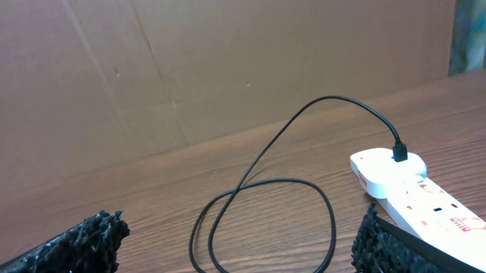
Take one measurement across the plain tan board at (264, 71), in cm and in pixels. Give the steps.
Actual size ≈ 68.0 cm
Edges: (162, 71), (446, 71)
Size in the image = 446 - 162 = 284 px
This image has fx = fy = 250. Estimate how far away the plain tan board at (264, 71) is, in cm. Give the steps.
Depth = focal length * actual size / size in the image = 250 * 68.0 / 284 = 59.9 cm
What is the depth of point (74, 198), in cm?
57.1
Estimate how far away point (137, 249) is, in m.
0.365
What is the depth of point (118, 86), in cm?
59.7
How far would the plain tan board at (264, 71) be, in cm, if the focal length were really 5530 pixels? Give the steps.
Depth = focal length * actual size / size in the image = 5530 * 68.0 / 284 = 1324.1 cm
